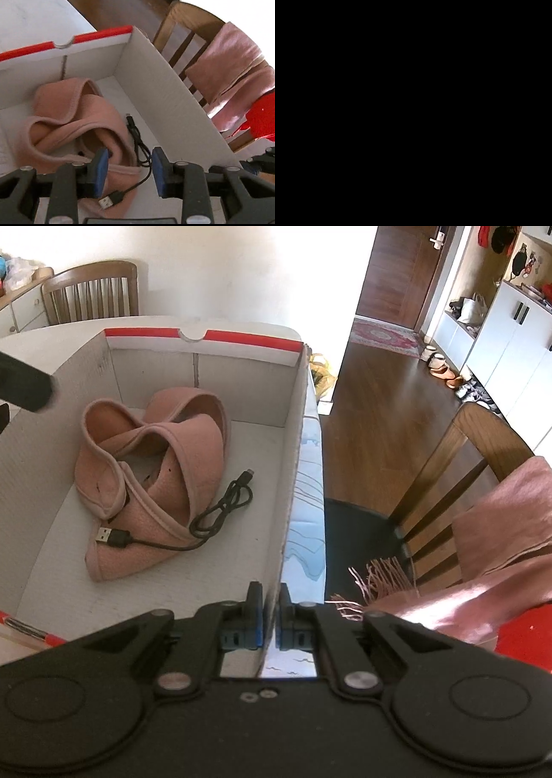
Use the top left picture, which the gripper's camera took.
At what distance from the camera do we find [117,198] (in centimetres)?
26.3

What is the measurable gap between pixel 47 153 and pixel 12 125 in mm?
71

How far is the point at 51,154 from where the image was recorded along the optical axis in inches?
10.74

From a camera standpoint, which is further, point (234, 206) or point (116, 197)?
point (116, 197)

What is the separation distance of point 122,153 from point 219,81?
0.426 metres

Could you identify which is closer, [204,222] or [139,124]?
[204,222]

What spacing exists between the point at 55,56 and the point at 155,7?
6.355ft

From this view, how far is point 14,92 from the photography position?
0.274 meters

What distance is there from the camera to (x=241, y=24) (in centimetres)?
157.9

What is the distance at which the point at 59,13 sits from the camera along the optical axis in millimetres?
440

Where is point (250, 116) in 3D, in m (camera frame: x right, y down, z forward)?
(0.281, 0.015, 0.538)

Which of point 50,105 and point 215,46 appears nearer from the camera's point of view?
point 50,105

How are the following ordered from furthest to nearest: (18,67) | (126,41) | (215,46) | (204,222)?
(215,46) > (126,41) > (18,67) > (204,222)

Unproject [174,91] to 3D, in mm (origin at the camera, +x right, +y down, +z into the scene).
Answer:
(46, -26, 292)

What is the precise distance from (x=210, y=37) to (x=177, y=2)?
13.3 cm

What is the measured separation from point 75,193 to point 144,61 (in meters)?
0.265

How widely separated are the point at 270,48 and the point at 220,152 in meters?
1.608

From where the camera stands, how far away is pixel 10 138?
0.915ft

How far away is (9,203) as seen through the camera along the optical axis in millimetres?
64

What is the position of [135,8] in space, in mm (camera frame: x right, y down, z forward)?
(-12, -875, 1861)

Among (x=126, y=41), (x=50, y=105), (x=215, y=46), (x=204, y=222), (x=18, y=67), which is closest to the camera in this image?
(x=204, y=222)

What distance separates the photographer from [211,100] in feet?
2.166

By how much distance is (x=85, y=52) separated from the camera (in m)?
0.298
